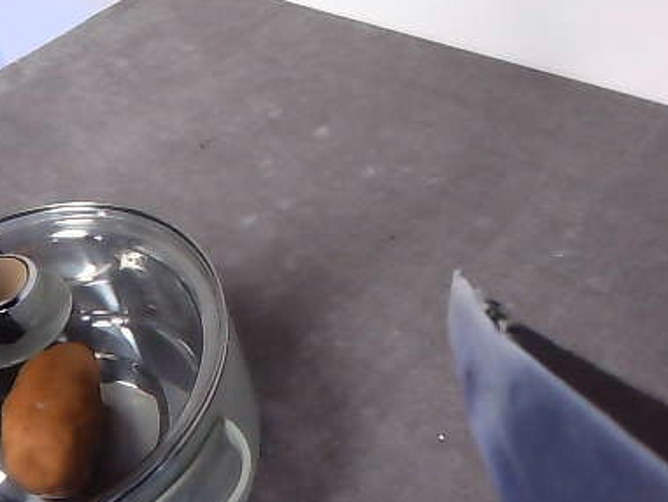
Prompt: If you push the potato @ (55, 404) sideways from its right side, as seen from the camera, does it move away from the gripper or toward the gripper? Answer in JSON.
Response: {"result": "away from the gripper"}

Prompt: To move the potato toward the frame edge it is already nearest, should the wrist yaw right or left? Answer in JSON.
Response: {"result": "right"}

